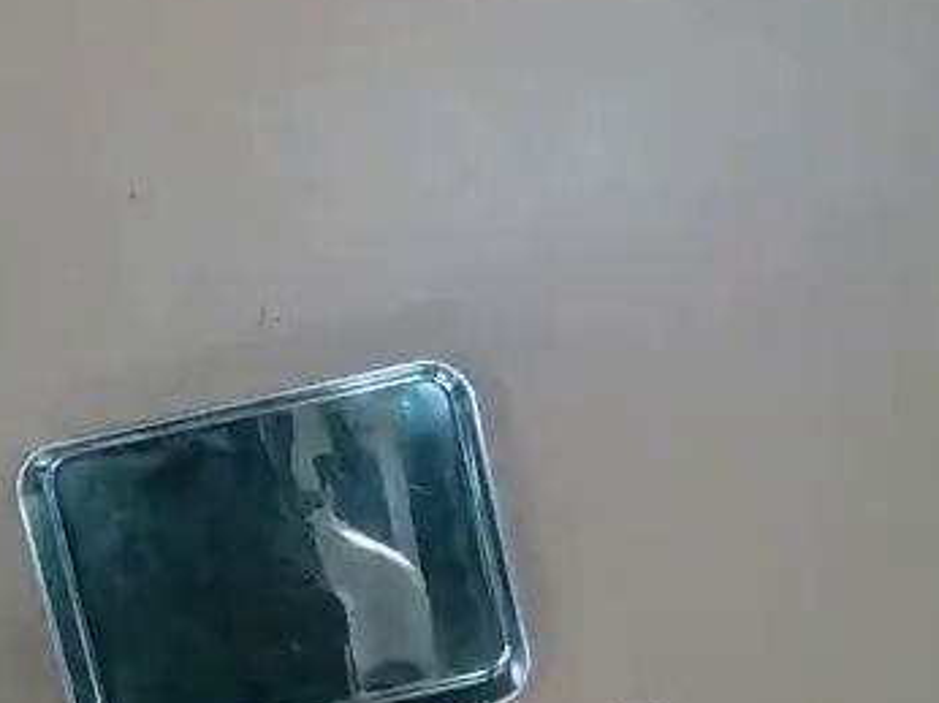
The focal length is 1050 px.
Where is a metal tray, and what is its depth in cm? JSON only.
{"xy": [272, 574], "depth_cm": 60.6}
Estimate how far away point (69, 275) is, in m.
0.607
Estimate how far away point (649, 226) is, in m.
0.602
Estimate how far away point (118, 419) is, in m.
0.612
